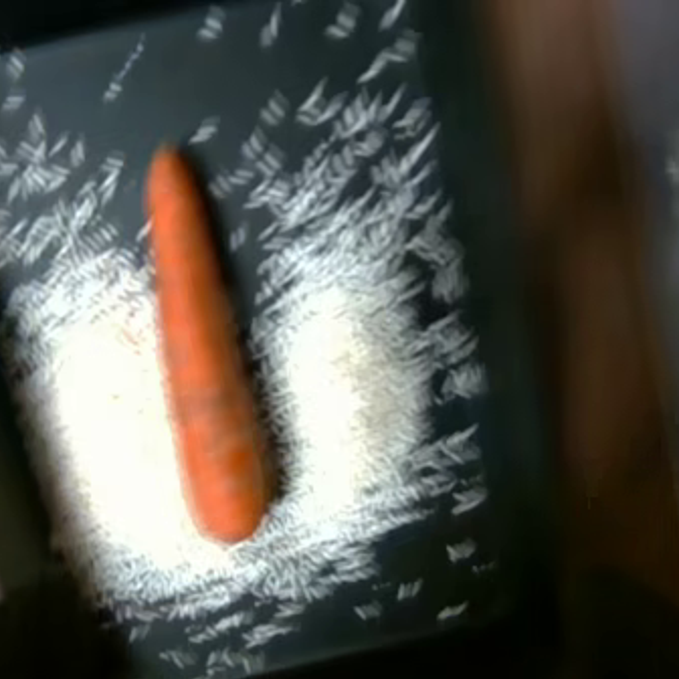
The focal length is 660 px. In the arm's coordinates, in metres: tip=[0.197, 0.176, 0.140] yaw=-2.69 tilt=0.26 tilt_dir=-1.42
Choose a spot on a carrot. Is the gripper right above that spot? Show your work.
Carrot: pixel (207, 384)
Spot straight below the gripper: (284, 372)
Error right in the picture: about -0.027 m
Error up in the picture: about 0.000 m
Picture right, in the arm's axes = (cos(yaw), sin(yaw)) = (cos(-2.69), sin(-2.69)) = (-0.900, -0.436)
Picture up, in the arm's axes = (-sin(yaw), cos(yaw)) = (0.436, -0.900)
Move = error right * picture right + error up * picture up = -0.027 * (-0.900, -0.436) + 0.000 * (0.436, -0.900) = (0.024, 0.012) m
Goal = tip + move = (0.197, 0.176) + (0.024, 0.012) = (0.221, 0.188) m
Distance to move = sqrt(0.024^2 + 0.012^2) = 0.027 m
Lined up (within 0.02 m)? 0.027 >= 0.02, so no
